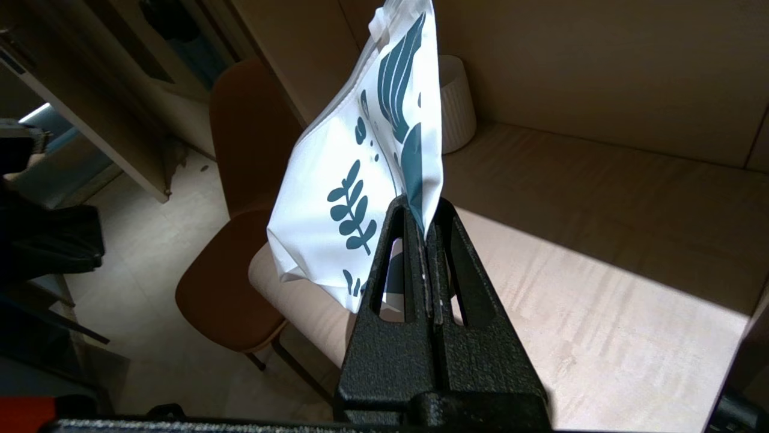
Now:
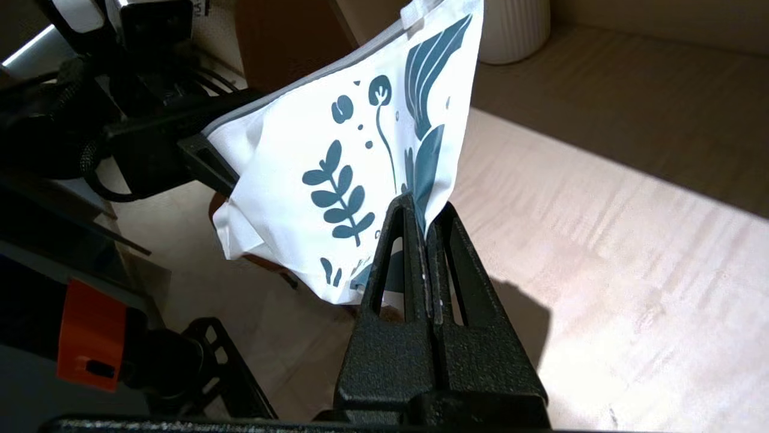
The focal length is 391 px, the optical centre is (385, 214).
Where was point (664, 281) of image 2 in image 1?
[574, 334]
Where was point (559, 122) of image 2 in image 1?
[486, 203]
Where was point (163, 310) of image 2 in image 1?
[118, 403]
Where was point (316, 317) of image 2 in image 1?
[284, 400]
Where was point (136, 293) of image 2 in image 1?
[88, 387]
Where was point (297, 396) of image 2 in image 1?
out of view
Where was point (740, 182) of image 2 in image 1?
[625, 248]
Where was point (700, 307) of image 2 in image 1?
[602, 355]
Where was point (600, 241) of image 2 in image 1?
[522, 303]
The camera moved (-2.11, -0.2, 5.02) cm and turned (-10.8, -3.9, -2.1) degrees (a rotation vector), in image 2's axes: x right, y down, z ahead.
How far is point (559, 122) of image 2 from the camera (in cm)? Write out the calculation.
In image 1: (486, 203)
Lens distortion: small
Corrected for the turn = (486, 203) rotated by (10.8, 3.9, 2.1) degrees = (519, 131)
Parallax in x = 519 - 559 = -40 px
Pixels from centre = 519 - 385 = 134 px
Depth = (focal length × move right - pixels from centre × move ahead) / parallax = (391 × (-2.11) - 134 × 5.02) / (-40) = (-825.01 - 672.68) / (-40) = -1497.69 / (-40) = 37.4 cm
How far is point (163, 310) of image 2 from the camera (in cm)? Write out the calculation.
In image 1: (118, 403)
Lens distortion: small
Corrected for the turn = (118, 403) rotated by (10.8, 3.9, 2.1) degrees = (166, 305)
Parallax in y = 305 - 310 = -5 px, too small to triangulate
Depth by eye ≈ 165.0 cm
